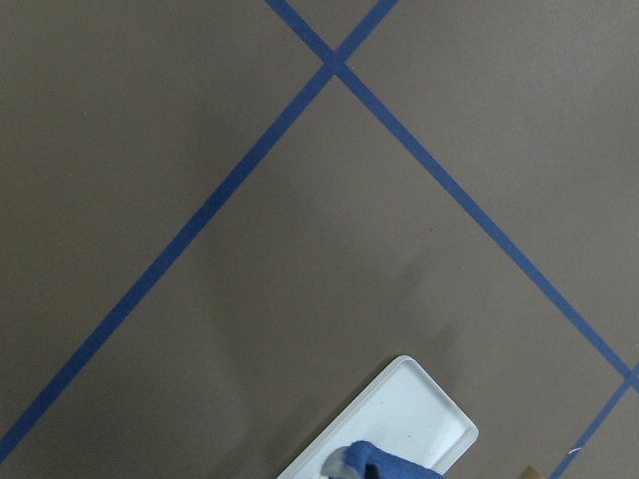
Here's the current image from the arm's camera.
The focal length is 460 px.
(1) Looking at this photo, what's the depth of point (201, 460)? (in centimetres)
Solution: 34
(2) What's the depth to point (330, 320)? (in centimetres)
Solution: 35
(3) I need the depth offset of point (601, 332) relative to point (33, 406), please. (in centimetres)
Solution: 12
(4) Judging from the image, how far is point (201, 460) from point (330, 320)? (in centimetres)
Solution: 14
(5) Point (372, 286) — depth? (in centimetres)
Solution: 35
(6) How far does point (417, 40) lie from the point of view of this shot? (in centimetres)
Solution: 33
